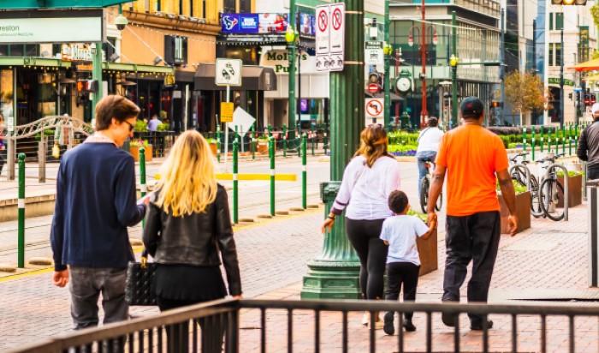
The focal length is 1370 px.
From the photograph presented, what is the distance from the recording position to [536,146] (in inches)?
2427

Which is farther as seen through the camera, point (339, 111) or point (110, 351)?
point (339, 111)

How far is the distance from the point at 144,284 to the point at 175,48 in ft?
166

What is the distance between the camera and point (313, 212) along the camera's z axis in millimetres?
23984

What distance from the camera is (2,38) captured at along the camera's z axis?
16438mm

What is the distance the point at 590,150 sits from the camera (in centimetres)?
1842

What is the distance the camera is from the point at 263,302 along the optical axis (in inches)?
200

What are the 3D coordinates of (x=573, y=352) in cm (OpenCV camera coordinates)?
(100, 64, 501)

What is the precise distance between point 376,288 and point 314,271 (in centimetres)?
174

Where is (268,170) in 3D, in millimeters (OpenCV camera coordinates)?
(-898, -160, 39438)

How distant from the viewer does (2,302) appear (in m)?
12.8

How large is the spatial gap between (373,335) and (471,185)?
18.0 feet

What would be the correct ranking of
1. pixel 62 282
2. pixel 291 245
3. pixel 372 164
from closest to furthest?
pixel 62 282 < pixel 372 164 < pixel 291 245

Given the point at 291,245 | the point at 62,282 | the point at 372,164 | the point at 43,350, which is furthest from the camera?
the point at 291,245

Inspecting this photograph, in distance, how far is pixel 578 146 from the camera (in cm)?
1839

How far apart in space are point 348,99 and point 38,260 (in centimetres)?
535

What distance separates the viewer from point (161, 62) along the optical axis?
56531 mm

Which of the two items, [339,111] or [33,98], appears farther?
[33,98]

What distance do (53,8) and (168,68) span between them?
37179mm

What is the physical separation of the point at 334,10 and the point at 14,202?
11389 mm

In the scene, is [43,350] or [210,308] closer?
[43,350]

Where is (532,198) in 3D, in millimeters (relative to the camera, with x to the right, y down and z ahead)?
(3914, 366, 23016)

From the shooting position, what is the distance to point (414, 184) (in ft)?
106
